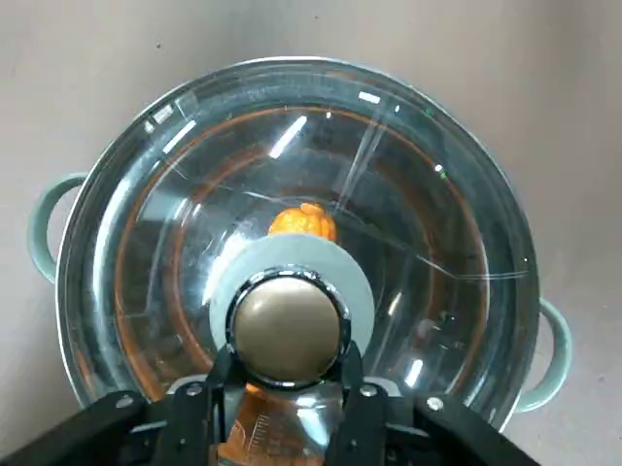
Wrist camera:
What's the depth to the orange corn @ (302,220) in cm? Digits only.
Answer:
22.7
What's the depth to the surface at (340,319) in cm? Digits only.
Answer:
13.3
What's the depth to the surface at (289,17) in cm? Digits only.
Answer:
32.3
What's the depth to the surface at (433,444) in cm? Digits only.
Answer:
9.5
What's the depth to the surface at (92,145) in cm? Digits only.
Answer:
32.6
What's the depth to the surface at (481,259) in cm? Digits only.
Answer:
19.0
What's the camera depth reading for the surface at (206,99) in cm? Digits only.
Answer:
18.4
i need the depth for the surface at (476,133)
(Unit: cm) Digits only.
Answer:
32.2
